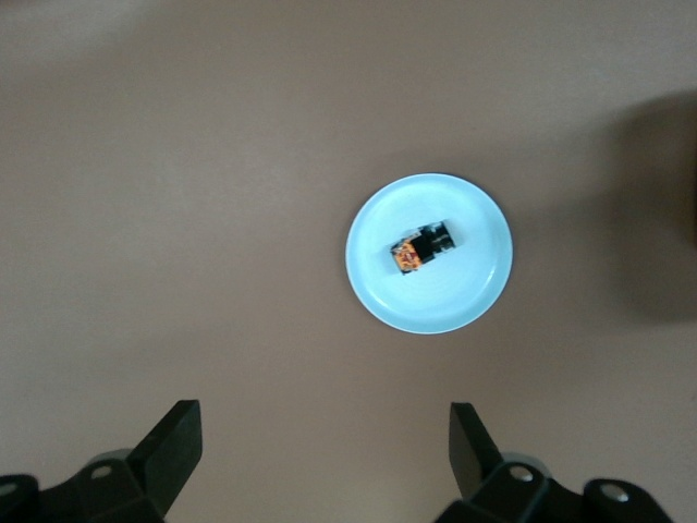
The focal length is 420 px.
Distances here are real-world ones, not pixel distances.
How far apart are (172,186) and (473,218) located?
35.5 centimetres

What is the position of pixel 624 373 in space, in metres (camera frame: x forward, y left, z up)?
(0.510, -0.333, -0.130)

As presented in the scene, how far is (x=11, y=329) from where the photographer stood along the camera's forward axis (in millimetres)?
566

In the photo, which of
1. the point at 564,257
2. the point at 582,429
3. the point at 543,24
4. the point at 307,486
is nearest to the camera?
the point at 543,24

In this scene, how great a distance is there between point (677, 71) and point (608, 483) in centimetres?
49.9

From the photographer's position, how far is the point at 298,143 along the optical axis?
0.48 meters

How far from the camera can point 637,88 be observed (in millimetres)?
438

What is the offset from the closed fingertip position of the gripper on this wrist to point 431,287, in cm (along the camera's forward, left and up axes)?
(33.3, -10.4, 3.8)

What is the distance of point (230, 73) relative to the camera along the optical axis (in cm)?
46.8

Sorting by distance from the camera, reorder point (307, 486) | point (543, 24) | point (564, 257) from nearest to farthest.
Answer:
point (543, 24), point (564, 257), point (307, 486)

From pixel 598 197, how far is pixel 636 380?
233 mm

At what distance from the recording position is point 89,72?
0.48 m

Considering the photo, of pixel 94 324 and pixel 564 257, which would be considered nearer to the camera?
pixel 564 257

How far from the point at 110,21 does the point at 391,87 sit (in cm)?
32.2

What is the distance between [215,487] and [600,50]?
2.373ft

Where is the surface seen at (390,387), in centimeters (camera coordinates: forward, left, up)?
(54.0, -4.9, -15.5)

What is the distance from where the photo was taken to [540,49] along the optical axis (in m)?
0.44

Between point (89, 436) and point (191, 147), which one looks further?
point (89, 436)

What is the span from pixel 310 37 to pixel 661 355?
0.55 m

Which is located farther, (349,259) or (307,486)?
(307,486)

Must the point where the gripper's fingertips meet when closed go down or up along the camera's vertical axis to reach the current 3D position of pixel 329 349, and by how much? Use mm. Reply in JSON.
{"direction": "down", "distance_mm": 43}

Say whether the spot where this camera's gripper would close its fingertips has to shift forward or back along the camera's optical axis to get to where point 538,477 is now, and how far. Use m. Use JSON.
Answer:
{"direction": "back", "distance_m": 0.061}

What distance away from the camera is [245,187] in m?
0.50

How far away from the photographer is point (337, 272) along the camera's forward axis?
0.51 m

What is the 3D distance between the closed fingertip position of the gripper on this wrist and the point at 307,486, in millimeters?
489

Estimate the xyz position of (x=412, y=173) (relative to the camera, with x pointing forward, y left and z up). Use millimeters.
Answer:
(478, -68, 105)

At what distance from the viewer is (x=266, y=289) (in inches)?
20.60
